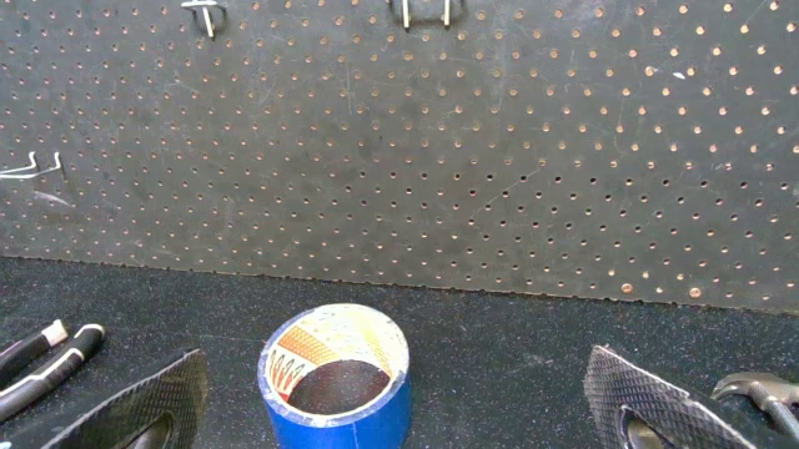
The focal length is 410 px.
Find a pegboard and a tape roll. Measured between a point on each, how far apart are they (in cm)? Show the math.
Pegboard: pixel (542, 149), depth ≈ 30.0 cm
Tape roll: pixel (340, 334), depth ≈ 28.0 cm
Gap across the image ≈ 19.6 cm
Depth gap = 30.0 - 28.0 = 2.0 cm
Straight-line distance = sqrt(gap across the image^2 + depth gap^2) = sqrt(19.6^2 + 2.0^2) = 19.7 cm
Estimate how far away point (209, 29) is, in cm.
31.1
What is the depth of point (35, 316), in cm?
35.7
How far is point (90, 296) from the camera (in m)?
0.377
